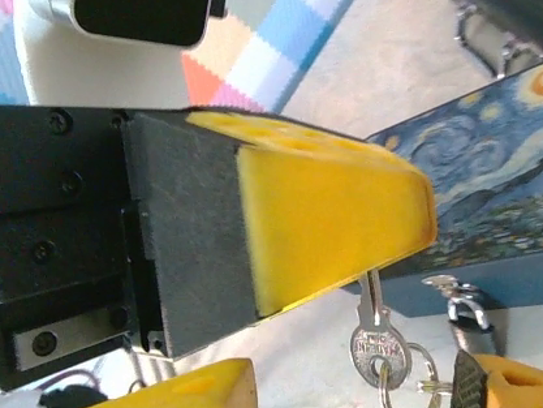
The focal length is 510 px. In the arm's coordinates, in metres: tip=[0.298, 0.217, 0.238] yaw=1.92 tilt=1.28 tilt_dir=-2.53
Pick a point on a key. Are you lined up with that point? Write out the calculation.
Key: pixel (374, 336)
Going straight down, the gripper lands: below the image
Error right in the image ≈ -0.009 m
Error up in the image ≈ 0.018 m
Image right, in the arm's axes = (cos(yaw), sin(yaw)) = (cos(1.92), sin(1.92)) = (-0.342, 0.940)
Image up, in the arm's axes = (-sin(yaw), cos(yaw)) = (-0.940, -0.342)
Move = error right · image right + error up · image up = -0.009 · (-0.342, 0.940) + 0.018 · (-0.940, -0.342) = (-0.014, -0.015) m
Goal = tip + move = (0.298, 0.217) + (-0.014, -0.015) = (0.284, 0.202) m
Distance to move = √((-0.014)² + (-0.015)²) = 0.021 m
Lined up (within 0.02 m)? 0.021 ≥ 0.02, so no
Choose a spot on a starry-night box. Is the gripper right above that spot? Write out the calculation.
Starry-night box: pixel (522, 177)
Going straight down, the gripper lands: below the image
Error right in the image ≈ -0.005 m
Error up in the image ≈ 0.158 m
Image right, in the arm's axes = (cos(yaw), sin(yaw)) = (cos(1.92), sin(1.92)) = (-0.342, 0.940)
Image up, in the arm's axes = (-sin(yaw), cos(yaw)) = (-0.940, -0.342)
Move = error right · image right + error up · image up = -0.005 · (-0.342, 0.940) + 0.158 · (-0.940, -0.342) = (-0.147, -0.059) m
Goal = tip + move = (0.298, 0.217) + (-0.147, -0.059) = (0.151, 0.158) m
Distance to move = √((-0.147)² + (-0.059)²) = 0.158 m
Lined up (within 0.02 m)? 0.158 ≥ 0.02, so no
